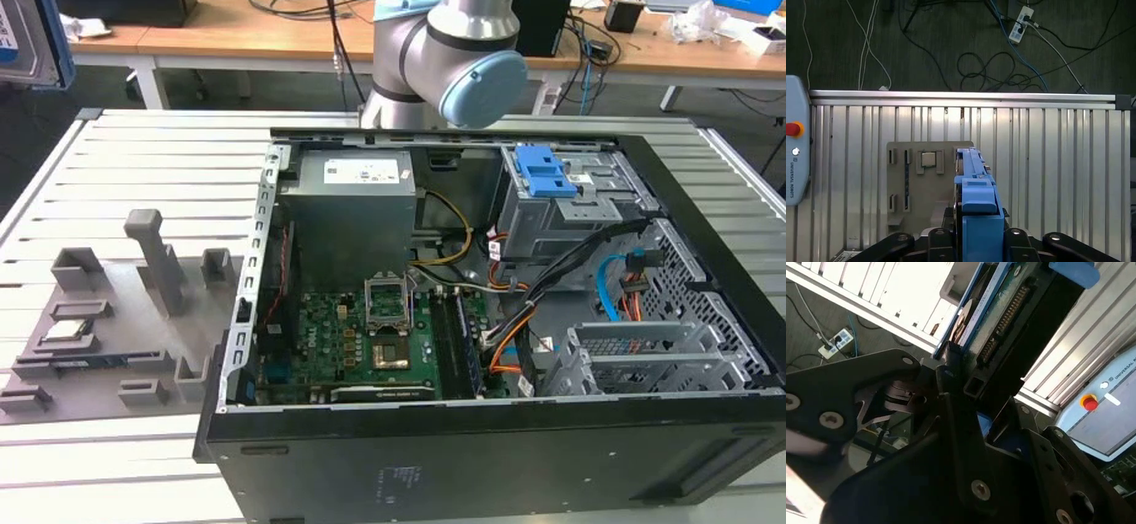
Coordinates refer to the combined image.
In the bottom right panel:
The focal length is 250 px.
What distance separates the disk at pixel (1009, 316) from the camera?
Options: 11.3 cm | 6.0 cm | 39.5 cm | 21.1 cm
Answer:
11.3 cm
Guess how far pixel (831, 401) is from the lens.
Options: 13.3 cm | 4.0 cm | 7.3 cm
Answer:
7.3 cm
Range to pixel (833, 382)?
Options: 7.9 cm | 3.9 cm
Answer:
7.9 cm
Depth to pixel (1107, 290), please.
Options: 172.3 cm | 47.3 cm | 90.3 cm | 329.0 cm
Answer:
47.3 cm
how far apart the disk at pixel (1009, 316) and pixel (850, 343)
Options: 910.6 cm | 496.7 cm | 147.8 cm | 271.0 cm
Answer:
147.8 cm
